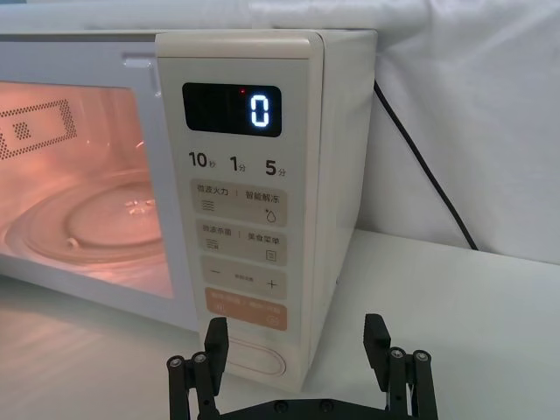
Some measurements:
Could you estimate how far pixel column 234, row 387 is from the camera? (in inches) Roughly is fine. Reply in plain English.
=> That's 11 inches.
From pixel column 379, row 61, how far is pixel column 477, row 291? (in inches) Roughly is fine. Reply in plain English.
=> My estimate is 11 inches.
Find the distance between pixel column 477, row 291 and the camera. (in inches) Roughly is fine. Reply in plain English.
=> Estimated at 15 inches.
